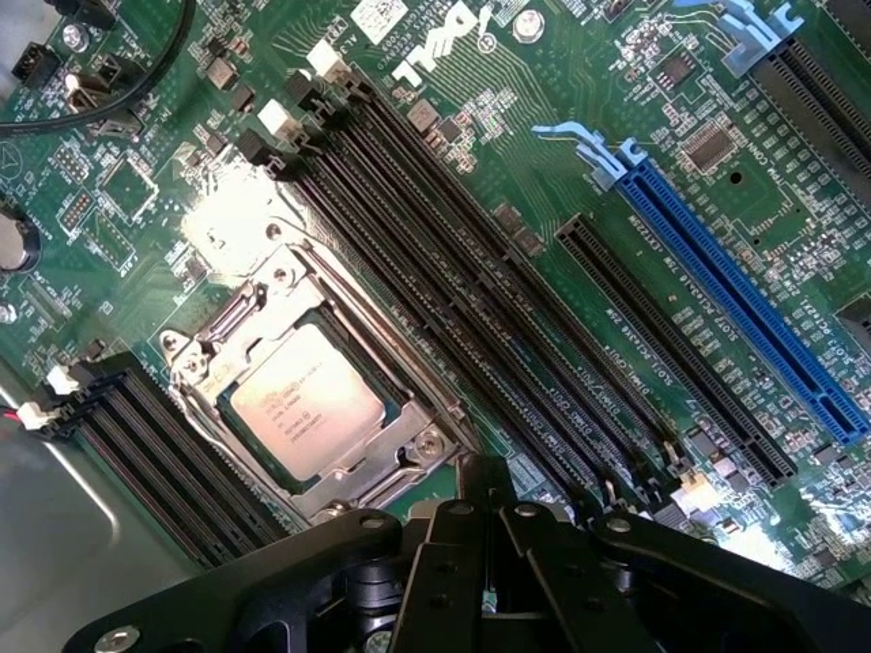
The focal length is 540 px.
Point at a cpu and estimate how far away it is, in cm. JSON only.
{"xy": [304, 404], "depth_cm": 16.9}
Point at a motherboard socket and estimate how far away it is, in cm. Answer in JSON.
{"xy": [291, 335], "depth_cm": 16.6}
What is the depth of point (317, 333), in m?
0.163
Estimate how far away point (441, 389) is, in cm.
16.4
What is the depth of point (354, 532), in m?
0.102
